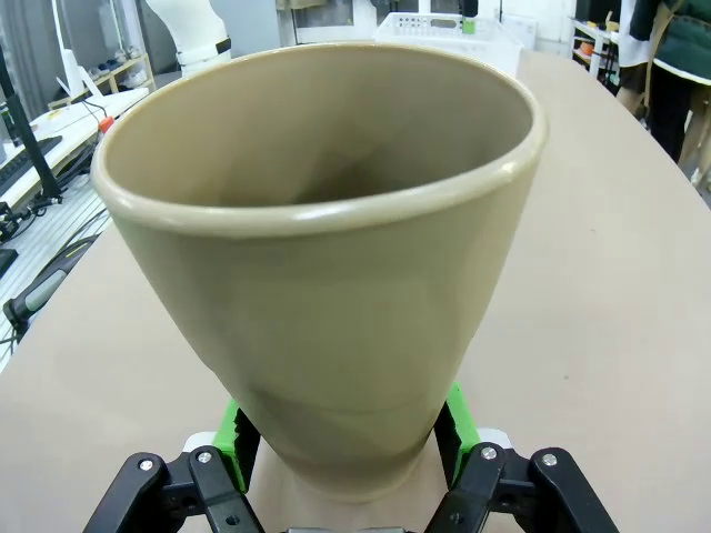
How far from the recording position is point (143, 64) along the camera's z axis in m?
2.609

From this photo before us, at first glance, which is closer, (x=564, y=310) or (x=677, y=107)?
(x=564, y=310)

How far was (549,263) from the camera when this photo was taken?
0.848ft

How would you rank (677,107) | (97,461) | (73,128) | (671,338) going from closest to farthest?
(97,461) < (671,338) < (73,128) < (677,107)

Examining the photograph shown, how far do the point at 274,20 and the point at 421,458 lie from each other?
397.5 cm

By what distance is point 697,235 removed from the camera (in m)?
0.273

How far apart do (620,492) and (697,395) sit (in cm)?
8.8

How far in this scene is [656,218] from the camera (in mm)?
291

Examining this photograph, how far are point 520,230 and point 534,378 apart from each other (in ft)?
0.420

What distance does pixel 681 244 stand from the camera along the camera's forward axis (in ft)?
0.871

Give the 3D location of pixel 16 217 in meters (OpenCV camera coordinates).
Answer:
(-0.702, -0.134, 0.604)

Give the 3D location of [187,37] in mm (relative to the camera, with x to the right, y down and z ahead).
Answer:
(-327, -468, 621)

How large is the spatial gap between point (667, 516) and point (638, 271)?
0.179 m

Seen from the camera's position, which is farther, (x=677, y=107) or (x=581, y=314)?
(x=677, y=107)

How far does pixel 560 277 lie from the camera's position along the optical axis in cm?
24.9

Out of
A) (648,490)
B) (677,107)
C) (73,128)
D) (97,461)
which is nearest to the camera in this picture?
(648,490)

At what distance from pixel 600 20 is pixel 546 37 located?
0.582 meters

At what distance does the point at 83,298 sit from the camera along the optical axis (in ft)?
0.855

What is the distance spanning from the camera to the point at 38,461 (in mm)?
168

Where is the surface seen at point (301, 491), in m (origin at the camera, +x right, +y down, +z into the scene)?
(-0.026, 0.095, 0.166)

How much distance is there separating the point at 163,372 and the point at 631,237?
0.354 meters

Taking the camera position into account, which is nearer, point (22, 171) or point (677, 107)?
point (22, 171)

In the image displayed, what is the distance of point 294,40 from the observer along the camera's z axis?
3468 mm
